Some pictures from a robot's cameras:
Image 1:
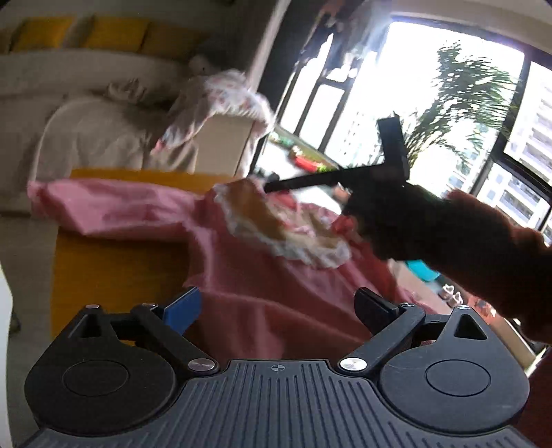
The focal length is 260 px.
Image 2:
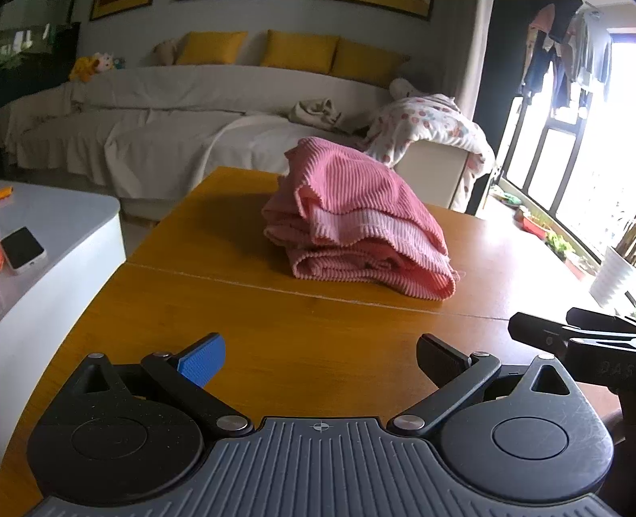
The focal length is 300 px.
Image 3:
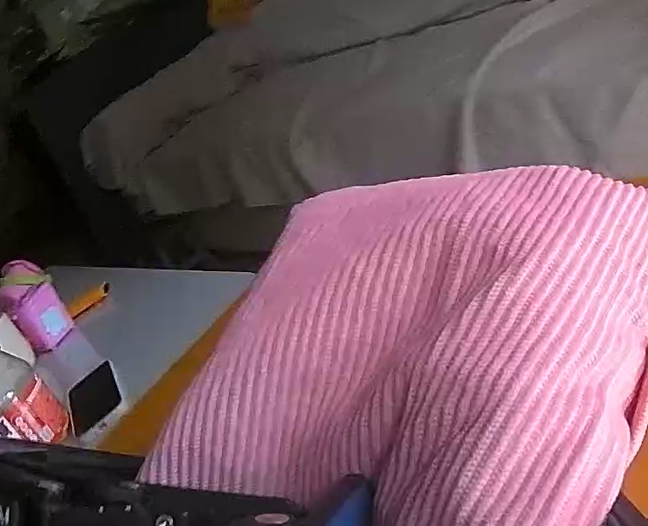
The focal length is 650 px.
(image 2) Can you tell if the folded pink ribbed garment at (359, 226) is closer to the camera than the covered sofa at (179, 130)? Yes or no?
Yes
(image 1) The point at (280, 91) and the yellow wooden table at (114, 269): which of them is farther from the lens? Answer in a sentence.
Ranking the point at (280, 91) and the yellow wooden table at (114, 269) by depth, the farther comes out as the point at (280, 91).
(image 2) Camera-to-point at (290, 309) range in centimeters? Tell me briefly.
The depth of the point at (290, 309) is 20.8 cm.
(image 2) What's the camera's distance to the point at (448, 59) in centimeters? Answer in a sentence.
The estimated depth of the point at (448, 59) from the camera is 110.5 cm.
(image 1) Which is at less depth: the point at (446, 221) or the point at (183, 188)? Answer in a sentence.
In the comparison between the point at (446, 221) and the point at (183, 188), the closer to the camera is the point at (446, 221).
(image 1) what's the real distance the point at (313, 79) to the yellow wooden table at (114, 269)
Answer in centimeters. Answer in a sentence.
A straight line from the point at (313, 79) to the yellow wooden table at (114, 269) would be 387.2 cm long.
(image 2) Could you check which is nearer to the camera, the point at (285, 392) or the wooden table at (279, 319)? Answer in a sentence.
Looking at the point at (285, 392) and the wooden table at (279, 319), the camera sits closer to the point at (285, 392).
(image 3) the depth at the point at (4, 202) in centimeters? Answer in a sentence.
The z-distance from the camera to the point at (4, 202) is 255.2 cm.
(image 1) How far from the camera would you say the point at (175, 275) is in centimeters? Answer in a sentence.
Seen from the camera, the point at (175, 275) lies at a depth of 26.1 cm.
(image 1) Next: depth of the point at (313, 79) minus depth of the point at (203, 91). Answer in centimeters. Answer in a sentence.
Behind the point at (203, 91), at a greater camera distance, sits the point at (313, 79), by 250.4 cm.
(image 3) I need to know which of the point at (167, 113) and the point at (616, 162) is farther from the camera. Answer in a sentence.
Of the two, the point at (167, 113) and the point at (616, 162), the farther is the point at (167, 113).
